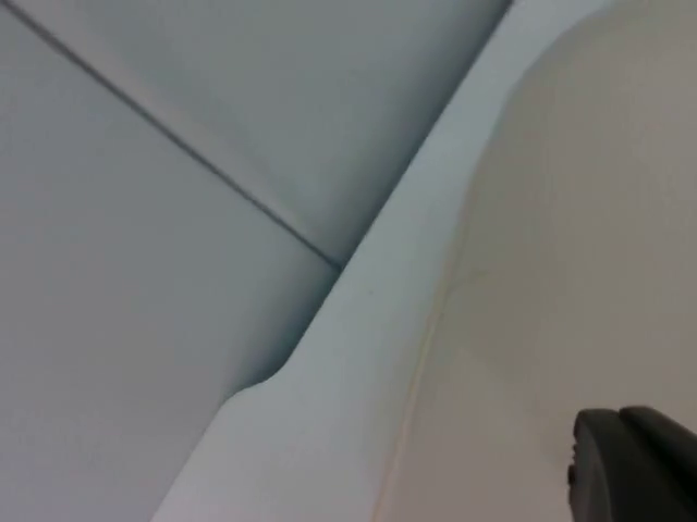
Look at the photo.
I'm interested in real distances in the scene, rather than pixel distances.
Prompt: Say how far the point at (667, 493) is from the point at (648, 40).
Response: ~44.7cm

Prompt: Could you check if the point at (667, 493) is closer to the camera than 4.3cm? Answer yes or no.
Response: No

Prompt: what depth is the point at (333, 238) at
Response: I'd say 53.4cm.

